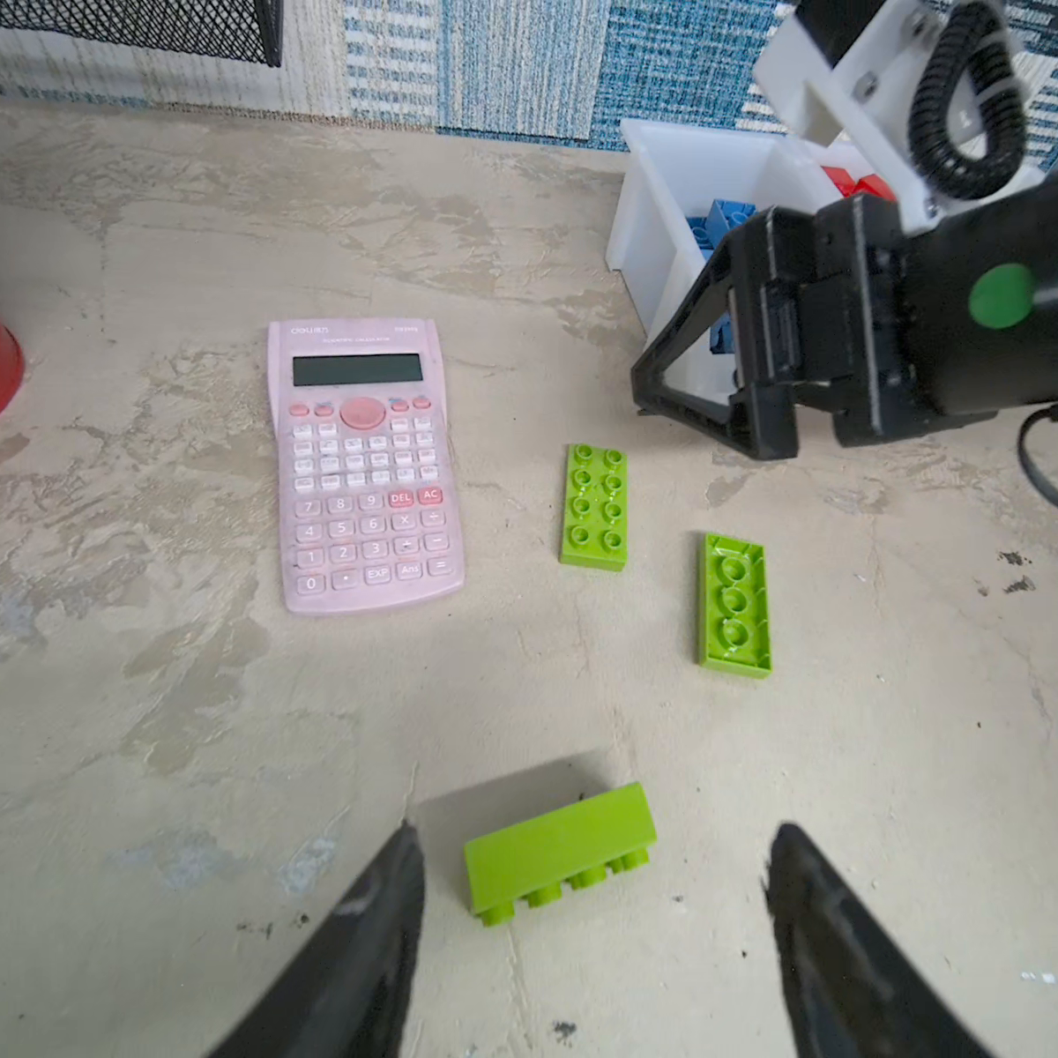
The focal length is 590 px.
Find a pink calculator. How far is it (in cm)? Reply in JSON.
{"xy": [367, 494], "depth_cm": 26.7}
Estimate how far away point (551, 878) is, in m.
0.190
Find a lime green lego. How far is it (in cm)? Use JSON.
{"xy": [590, 839], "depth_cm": 19.8}
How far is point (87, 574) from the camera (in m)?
0.238
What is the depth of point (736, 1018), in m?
0.207
